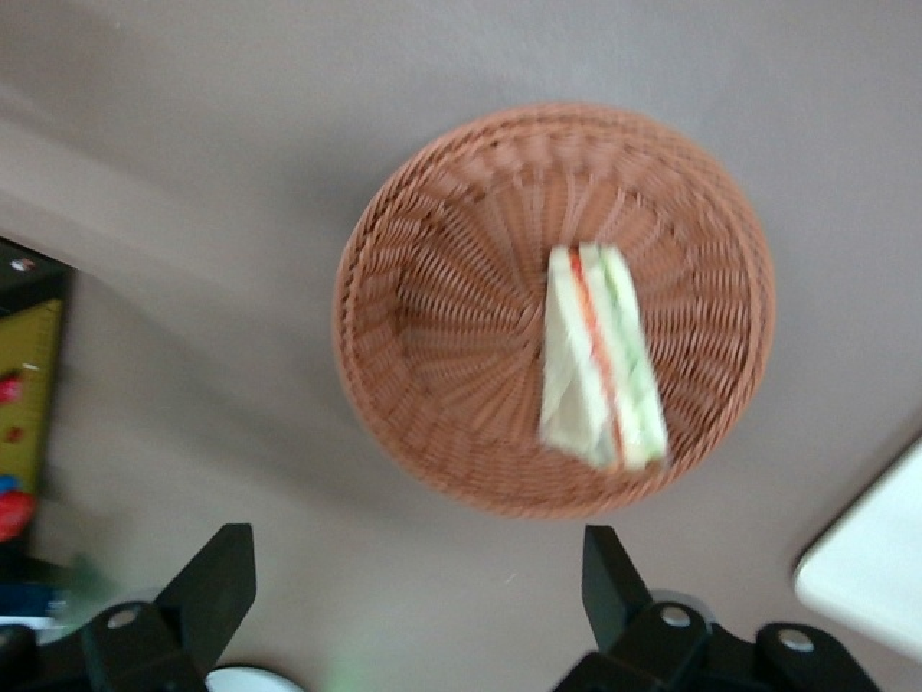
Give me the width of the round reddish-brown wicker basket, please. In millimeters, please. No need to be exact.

288

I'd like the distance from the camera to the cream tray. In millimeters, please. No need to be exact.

487

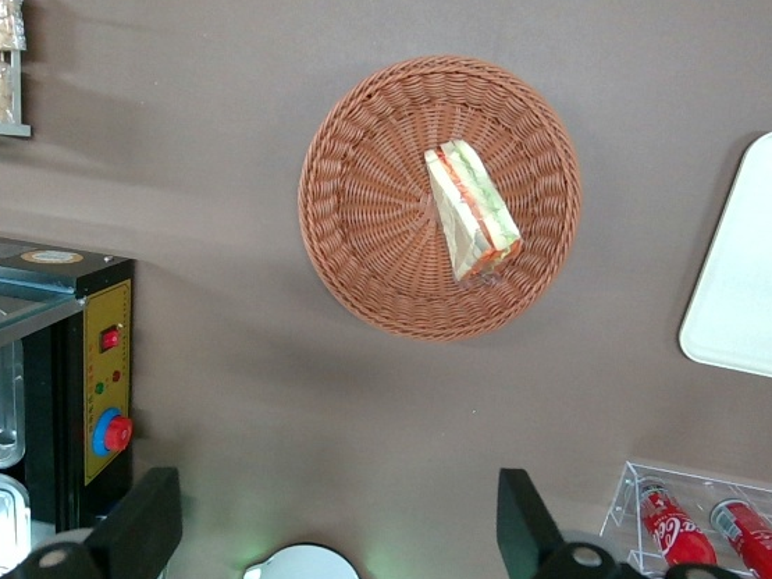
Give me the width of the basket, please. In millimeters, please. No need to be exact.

293

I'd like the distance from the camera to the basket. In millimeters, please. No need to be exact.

616

